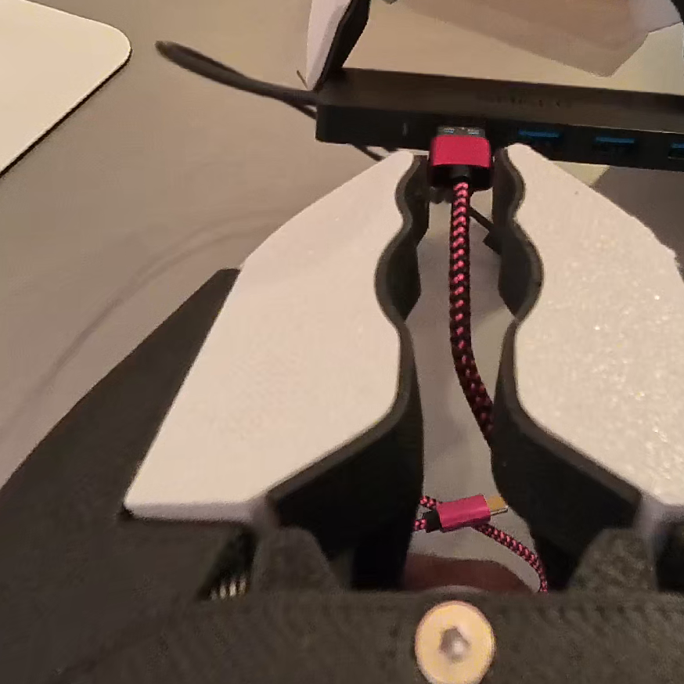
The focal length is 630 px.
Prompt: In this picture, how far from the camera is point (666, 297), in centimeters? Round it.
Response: about 8 cm

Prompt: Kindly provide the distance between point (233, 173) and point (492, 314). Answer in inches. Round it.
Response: about 6 in

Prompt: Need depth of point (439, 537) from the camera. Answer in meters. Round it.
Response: about 0.25 m

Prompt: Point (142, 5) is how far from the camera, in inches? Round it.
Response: about 16 in

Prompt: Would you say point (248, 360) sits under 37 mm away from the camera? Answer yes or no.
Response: no

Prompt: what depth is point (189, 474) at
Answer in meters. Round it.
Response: about 0.07 m

